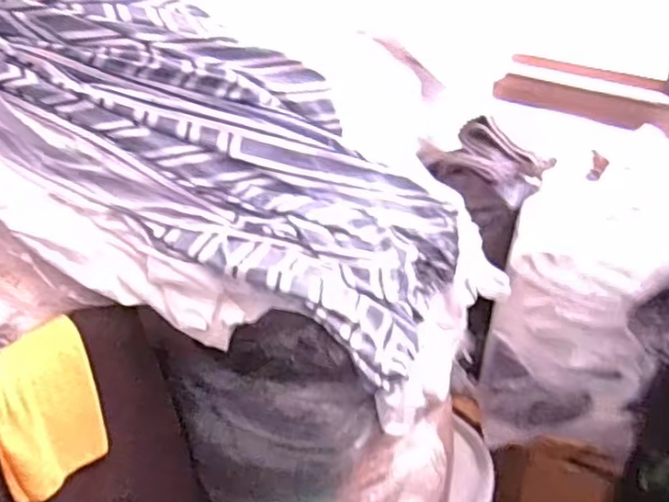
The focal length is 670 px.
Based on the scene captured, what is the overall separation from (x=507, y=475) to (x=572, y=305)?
0.371 meters

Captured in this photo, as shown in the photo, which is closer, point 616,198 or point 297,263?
point 297,263

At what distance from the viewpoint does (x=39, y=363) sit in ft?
2.467

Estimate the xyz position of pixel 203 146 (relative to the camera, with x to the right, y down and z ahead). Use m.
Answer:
(-0.172, -0.137, 0.859)

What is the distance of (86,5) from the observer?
0.839 meters

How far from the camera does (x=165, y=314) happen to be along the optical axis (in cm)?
83.9

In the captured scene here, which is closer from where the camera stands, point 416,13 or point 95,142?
point 95,142

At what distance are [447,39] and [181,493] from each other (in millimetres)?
1103

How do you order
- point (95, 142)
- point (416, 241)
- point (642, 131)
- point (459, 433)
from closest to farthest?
point (95, 142) < point (416, 241) < point (459, 433) < point (642, 131)

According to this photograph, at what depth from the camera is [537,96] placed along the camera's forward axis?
145.6cm

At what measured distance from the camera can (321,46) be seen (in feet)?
4.758

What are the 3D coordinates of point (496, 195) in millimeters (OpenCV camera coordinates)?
(321, -113, 1345)

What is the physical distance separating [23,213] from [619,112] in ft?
3.865

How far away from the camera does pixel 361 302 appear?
877 mm

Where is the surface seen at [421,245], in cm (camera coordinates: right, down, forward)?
(12.5, -0.9, 98.1)

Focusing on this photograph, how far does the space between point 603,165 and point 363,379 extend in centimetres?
73.5

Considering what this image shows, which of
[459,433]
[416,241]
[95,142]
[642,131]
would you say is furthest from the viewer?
[642,131]

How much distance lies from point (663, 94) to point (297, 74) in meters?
0.881

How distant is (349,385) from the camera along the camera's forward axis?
2.838ft

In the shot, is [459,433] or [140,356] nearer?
[140,356]

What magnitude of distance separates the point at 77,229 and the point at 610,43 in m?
1.172

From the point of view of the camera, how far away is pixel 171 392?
932 mm

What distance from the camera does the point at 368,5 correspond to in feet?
4.964
